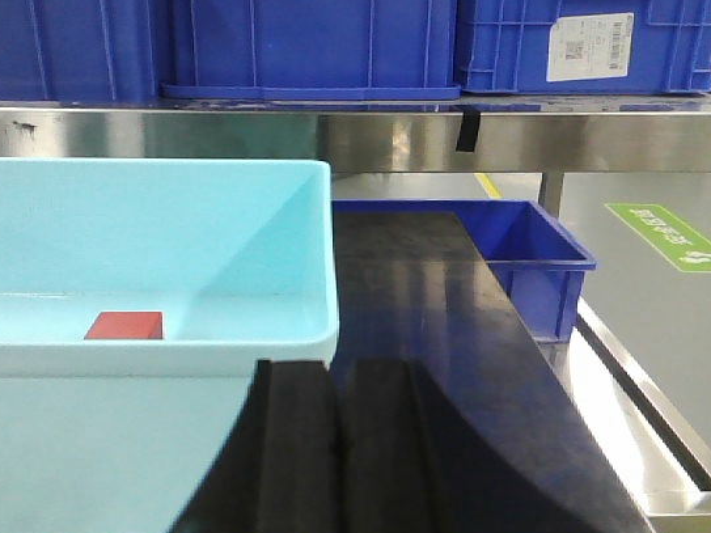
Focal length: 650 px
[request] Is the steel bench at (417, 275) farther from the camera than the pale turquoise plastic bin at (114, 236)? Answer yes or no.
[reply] Yes.
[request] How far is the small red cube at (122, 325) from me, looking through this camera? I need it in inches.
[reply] Roughly 14.4in.
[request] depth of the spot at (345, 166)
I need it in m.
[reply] Roughly 0.617m.
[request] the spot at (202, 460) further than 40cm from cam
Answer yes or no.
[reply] No.
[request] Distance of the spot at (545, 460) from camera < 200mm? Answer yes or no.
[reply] No.
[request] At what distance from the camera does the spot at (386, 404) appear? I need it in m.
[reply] Roughly 0.100m.
